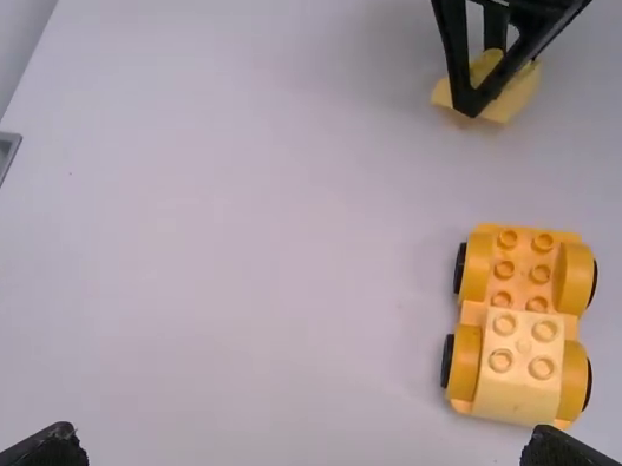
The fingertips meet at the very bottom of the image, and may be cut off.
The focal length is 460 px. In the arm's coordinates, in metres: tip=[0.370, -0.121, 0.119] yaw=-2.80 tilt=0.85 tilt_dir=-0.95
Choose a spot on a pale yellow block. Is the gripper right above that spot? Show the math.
Pale yellow block: at (518, 391)
Going straight down, the gripper lands at: (393, 452)
Error right in the picture ≈ 0.058 m
Error up in the picture ≈ 0.023 m
Picture right, in the arm's axes = (cos(yaw), sin(yaw)) = (cos(-2.80), sin(-2.80)) = (-0.942, -0.335)
Picture up, in the arm's axes = (-sin(yaw), cos(yaw)) = (0.335, -0.942)
Move = error right · picture right + error up · picture up = 0.058 · (-0.942, -0.335) + 0.023 · (0.335, -0.942) = (-0.047, -0.041) m
New position = tip + move = (0.370, -0.121) + (-0.047, -0.041) = (0.323, -0.162) m
Length of the move = √((-0.047)² + (-0.041)²) = 0.062 m
Lined up (within 0.02 m)? 0.062 ≥ 0.02, so no
